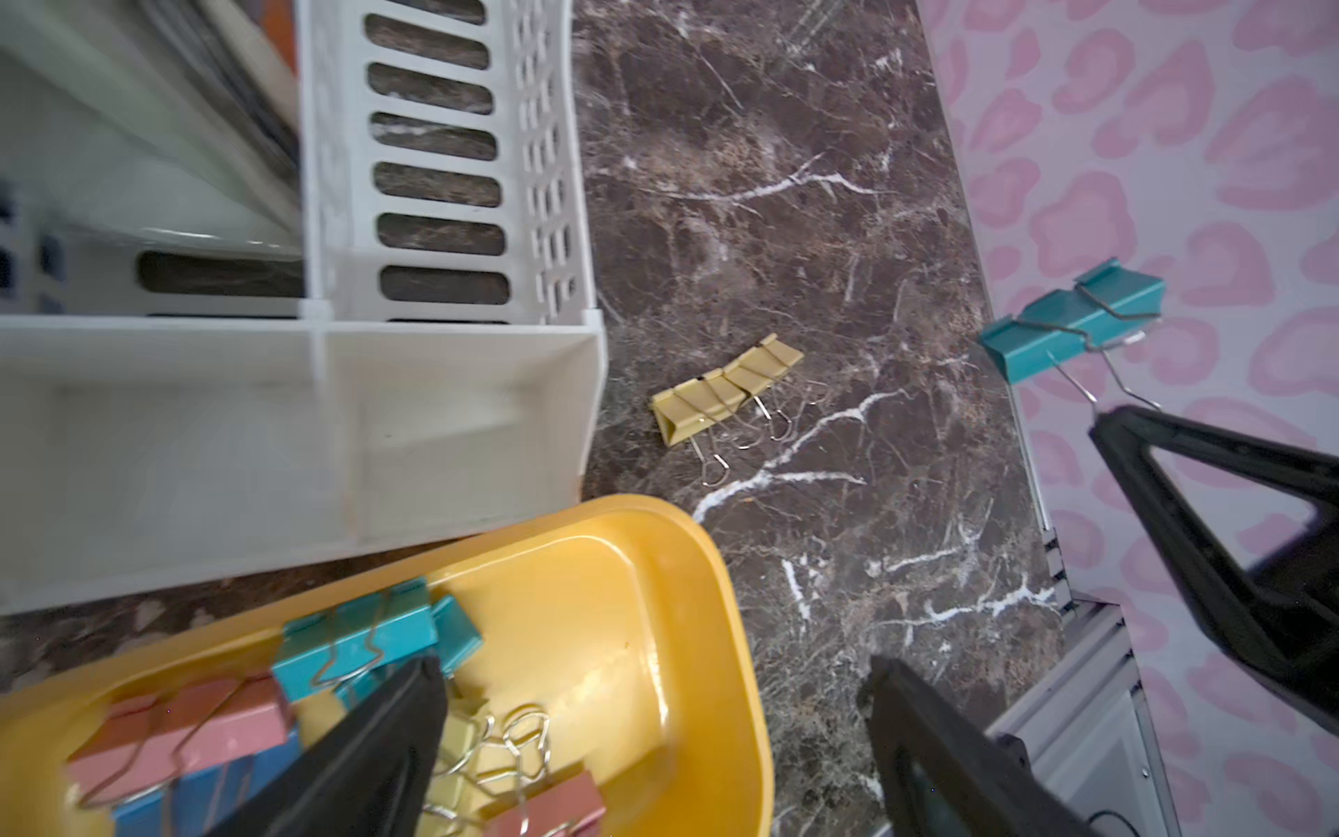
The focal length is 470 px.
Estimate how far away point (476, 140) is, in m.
0.241
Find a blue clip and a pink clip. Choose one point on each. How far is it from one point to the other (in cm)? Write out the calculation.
Blue clip: pixel (1076, 321), depth: about 16.9 cm
Pink clip: pixel (225, 719), depth: about 15.6 cm
Offset in the image plane: about 32.2 cm
Depth offset = 16.9 - 15.6 = 1.3 cm
Total distance = sqrt(offset in the image plane^2 + depth offset^2) = sqrt(32.2^2 + 1.3^2) = 32.2 cm
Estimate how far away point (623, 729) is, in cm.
23.2
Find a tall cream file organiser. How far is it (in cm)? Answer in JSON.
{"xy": [216, 443], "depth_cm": 16.2}
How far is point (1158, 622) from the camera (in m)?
0.448
